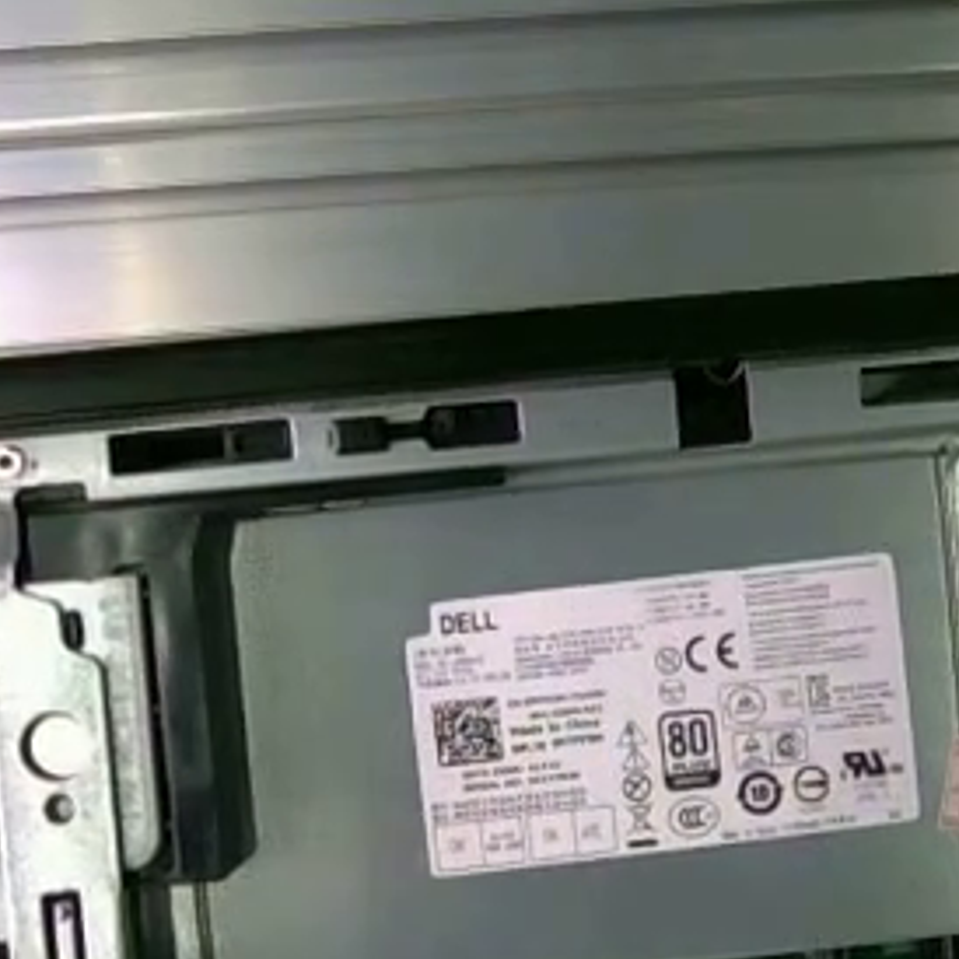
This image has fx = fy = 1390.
Is the white printed label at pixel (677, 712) too wide to fit in the gripper, which opens to 1.9 centimeters?
(a) No
(b) Yes
Answer: (b) Yes
In which horizontal direction must the white printed label be translated to be centred in the frame?
(a) right
(b) left
Answer: (b) left
